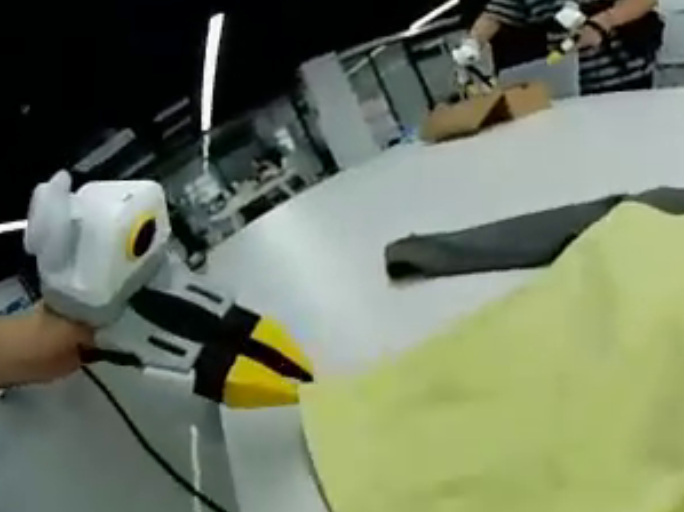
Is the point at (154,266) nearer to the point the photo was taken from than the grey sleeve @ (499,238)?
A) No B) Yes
B) Yes
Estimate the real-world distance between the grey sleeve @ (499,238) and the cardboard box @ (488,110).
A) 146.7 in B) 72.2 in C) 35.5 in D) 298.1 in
C) 35.5 in
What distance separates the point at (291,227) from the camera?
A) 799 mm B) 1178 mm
B) 1178 mm
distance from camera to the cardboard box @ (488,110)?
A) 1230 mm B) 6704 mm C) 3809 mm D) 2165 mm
A) 1230 mm
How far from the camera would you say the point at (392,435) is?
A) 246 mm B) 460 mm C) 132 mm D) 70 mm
A) 246 mm
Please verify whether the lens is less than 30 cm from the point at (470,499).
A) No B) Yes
B) Yes
